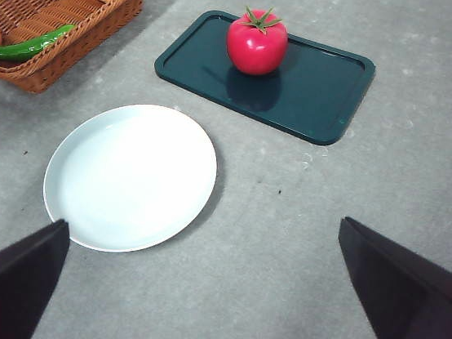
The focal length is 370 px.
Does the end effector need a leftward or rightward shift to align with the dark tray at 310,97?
Right.
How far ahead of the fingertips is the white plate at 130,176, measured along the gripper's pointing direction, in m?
About 0.263m along the axis.
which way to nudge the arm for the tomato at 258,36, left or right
Right.
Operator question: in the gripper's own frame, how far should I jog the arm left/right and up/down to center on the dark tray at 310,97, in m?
You'd move 0.134m right and 0.044m down.
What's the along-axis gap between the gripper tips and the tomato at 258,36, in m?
0.355m from the fingertips.
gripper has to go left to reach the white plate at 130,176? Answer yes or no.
yes
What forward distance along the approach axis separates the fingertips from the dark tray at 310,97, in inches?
The dark tray at 310,97: 13.8in.
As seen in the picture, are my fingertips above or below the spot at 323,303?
In the picture, the fingertips are above the spot at 323,303.
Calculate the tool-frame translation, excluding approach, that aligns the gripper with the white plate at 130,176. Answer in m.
Shift 0.081m left and 0.111m down.
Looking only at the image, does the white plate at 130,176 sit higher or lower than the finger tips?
In the image, the white plate at 130,176 appears higher than the finger tips.
